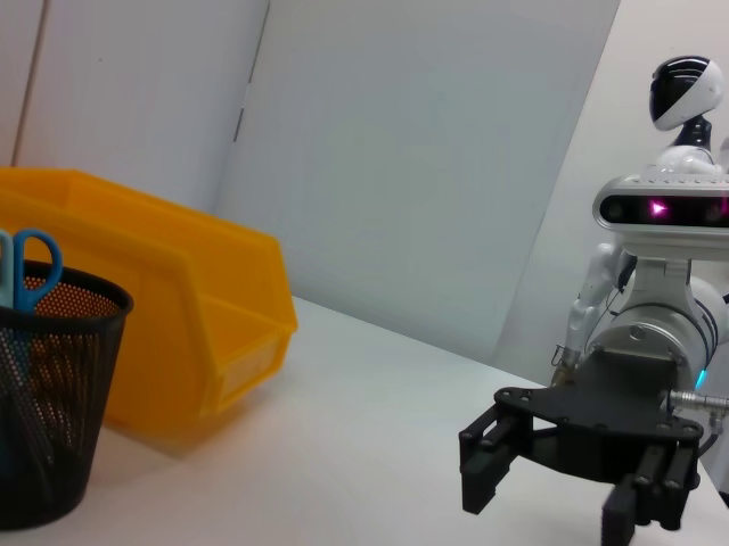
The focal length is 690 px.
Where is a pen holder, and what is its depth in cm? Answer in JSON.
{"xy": [47, 410], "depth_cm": 30.6}
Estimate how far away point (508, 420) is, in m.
0.360
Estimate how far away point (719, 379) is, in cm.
188.6
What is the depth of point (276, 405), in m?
0.532
